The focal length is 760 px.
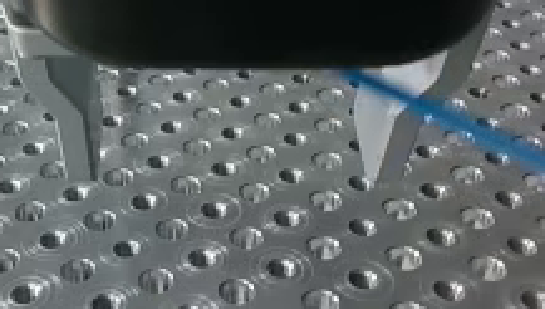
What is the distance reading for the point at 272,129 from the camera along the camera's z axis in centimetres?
24.9

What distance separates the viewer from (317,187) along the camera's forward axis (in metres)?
0.224

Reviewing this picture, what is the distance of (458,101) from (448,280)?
0.090 metres

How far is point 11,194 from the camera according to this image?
0.212 metres

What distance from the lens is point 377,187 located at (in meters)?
0.226

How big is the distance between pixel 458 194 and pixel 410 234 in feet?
0.081

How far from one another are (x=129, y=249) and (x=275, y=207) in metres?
0.043

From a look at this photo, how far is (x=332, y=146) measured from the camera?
24.2cm

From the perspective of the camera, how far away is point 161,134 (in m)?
0.242

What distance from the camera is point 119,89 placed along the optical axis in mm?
265

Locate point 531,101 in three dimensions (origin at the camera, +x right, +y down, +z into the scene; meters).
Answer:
(0.087, -0.018, 0.272)

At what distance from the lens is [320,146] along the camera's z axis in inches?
9.52

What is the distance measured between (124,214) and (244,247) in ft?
0.113

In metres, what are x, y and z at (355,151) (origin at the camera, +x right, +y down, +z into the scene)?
(0.025, -0.001, 0.240)

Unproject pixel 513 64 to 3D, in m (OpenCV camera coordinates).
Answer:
(0.088, -0.034, 0.295)

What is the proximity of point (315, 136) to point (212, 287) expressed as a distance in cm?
7.5

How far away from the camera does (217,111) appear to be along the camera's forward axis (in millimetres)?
256

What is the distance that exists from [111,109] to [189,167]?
0.139 ft
